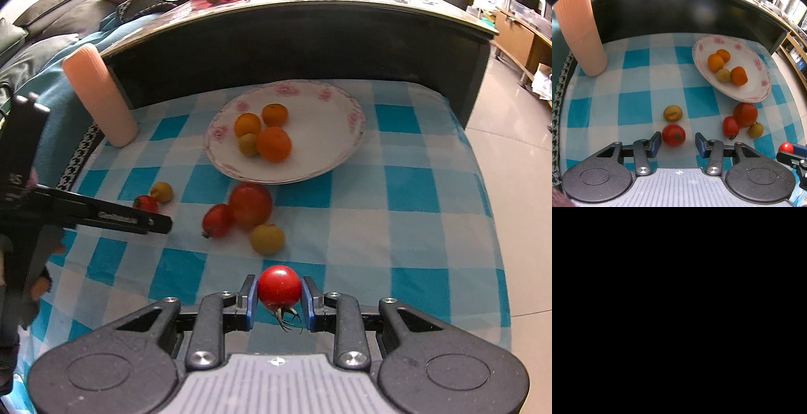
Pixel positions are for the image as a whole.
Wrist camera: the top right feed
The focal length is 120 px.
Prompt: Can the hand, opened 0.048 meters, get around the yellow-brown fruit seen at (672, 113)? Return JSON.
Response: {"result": true}

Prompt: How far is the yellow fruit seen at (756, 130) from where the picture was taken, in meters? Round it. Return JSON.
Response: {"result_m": 0.17}

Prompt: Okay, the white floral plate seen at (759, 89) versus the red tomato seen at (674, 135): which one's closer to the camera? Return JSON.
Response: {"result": "red tomato"}

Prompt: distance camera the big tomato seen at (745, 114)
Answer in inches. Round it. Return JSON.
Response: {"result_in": 6}

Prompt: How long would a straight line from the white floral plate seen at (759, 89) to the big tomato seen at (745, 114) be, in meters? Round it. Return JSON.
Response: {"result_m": 0.09}

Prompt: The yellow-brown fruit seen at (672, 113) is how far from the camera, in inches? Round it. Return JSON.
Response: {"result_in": 7}

